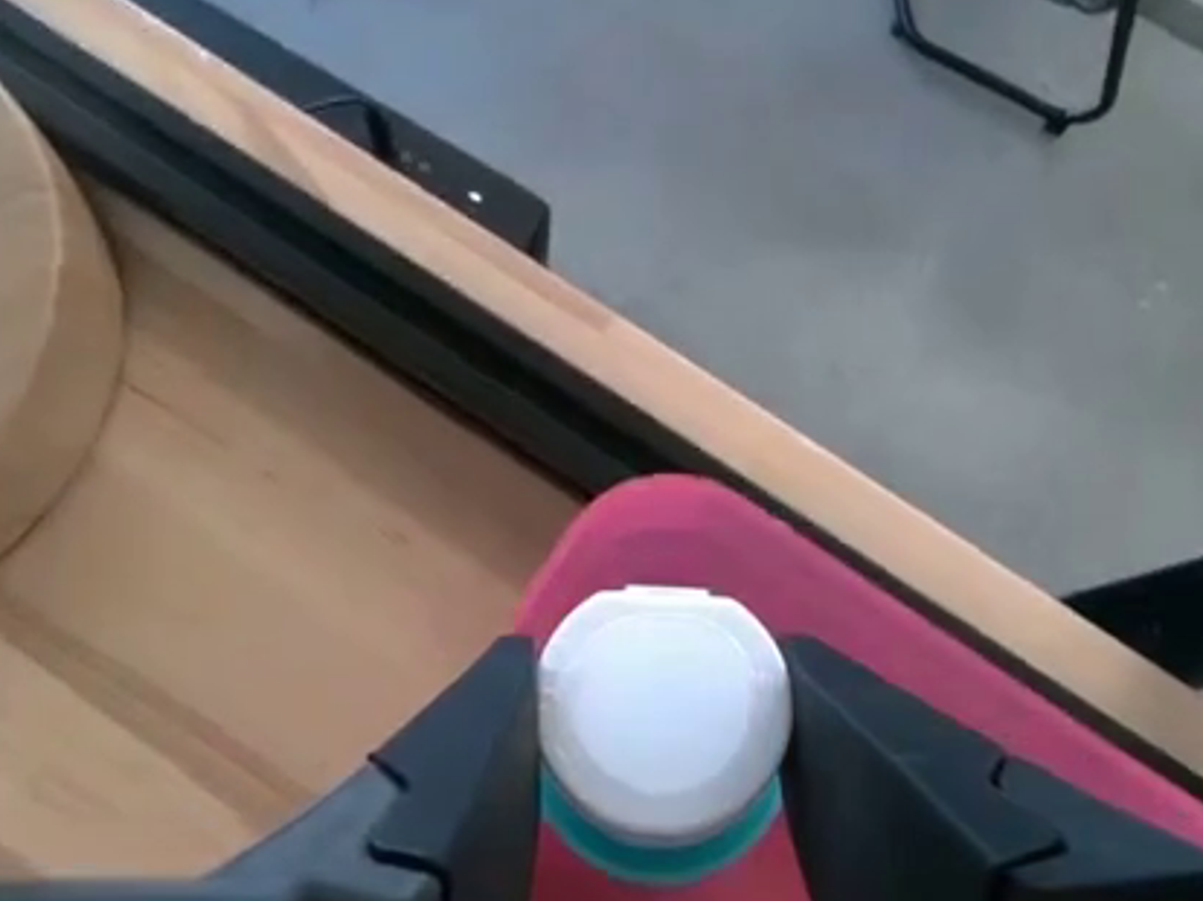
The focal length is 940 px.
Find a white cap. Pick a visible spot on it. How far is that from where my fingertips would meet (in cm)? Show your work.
Where the fingertips would meet: at (669, 667), depth ≈ 10.9 cm
White cap: at (666, 701), depth ≈ 9.4 cm
Forward = object depth − fingertip depth = 9.4 − 10.9 = -1.5 cm
Right of the fingertips ≈ -0.2 cm
Down from the fingertips ≈ 0.1 cm
Straight-line distance = √(forward² + right² + down²) = √((-1.5)² + (-0.2)² + 0.1²) = 1.5 cm
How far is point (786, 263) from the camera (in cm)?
123.1
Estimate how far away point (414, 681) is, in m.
0.204
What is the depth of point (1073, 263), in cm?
126.4
